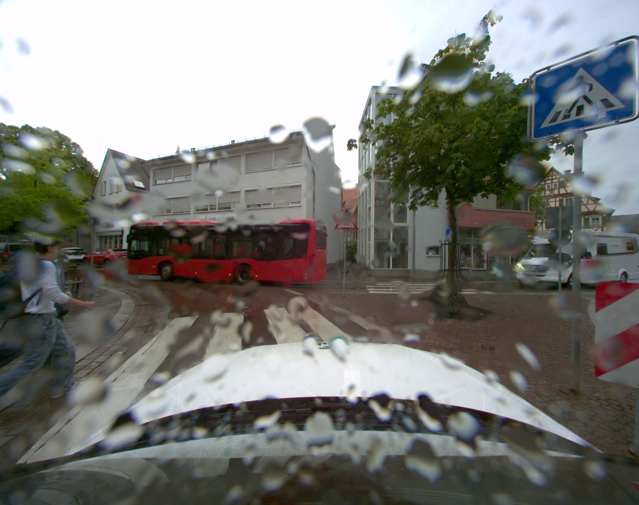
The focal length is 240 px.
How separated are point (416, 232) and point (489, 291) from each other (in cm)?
642

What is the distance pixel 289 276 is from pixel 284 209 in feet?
23.8

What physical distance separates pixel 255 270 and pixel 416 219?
1057 centimetres

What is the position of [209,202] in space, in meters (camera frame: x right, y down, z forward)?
(-9.16, -3.81, 19.12)

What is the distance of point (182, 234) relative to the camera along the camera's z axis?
12.0 metres

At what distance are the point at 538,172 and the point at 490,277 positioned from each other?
12.4 meters

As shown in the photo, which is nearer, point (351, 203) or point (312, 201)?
point (312, 201)

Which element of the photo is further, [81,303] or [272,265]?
[272,265]

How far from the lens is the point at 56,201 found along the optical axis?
10.6 metres

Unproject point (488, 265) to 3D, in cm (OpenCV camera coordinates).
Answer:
(1257, 106, 1825)

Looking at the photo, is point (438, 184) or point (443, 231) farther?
point (443, 231)

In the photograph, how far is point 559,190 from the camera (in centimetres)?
3297

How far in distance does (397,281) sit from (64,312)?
12.7 m

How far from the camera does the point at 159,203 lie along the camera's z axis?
833 inches

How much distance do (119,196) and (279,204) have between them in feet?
62.8

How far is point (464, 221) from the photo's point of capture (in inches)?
621

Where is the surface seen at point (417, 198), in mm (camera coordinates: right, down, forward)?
(2996, -1666, 7614)

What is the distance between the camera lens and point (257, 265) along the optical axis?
10.9m

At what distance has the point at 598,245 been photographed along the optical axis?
11.0 m

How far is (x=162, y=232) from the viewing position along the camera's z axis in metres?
12.0

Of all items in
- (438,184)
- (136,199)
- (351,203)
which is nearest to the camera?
(438,184)

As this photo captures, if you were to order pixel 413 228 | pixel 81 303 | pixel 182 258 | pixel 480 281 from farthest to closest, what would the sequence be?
pixel 413 228
pixel 480 281
pixel 182 258
pixel 81 303

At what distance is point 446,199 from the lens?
21.3 feet
